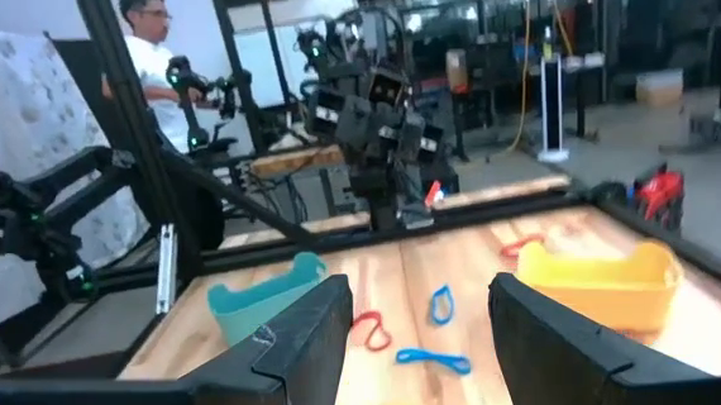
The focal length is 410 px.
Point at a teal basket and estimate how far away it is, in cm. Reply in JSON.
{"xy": [242, 309], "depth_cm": 48.7}
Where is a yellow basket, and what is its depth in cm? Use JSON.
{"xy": [619, 291], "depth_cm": 40.0}
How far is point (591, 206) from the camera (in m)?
0.700
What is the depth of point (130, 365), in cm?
46.3
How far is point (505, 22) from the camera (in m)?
3.306
